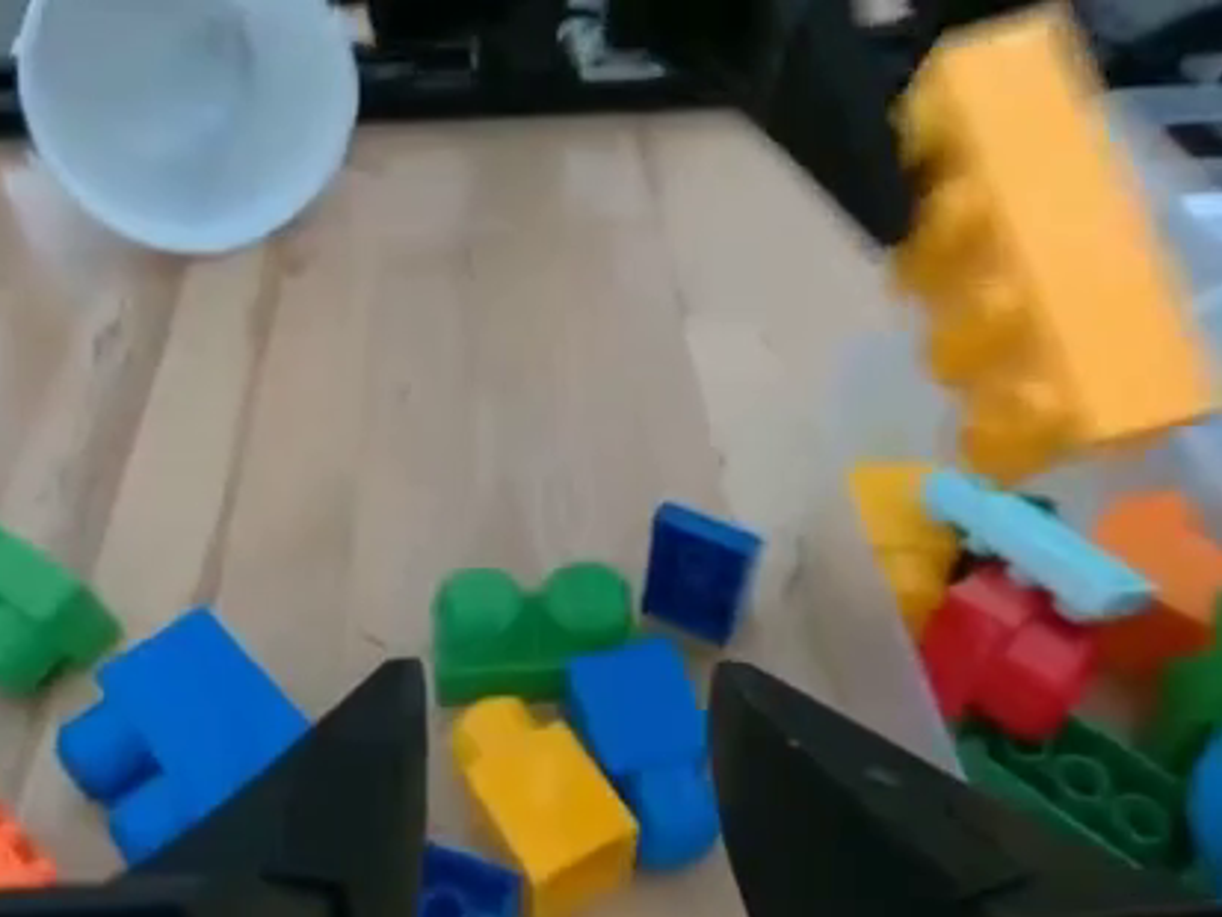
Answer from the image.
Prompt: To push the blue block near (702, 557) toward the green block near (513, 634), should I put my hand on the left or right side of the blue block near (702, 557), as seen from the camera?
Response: right

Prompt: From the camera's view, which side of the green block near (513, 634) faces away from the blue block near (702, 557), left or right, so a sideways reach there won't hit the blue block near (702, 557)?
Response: left

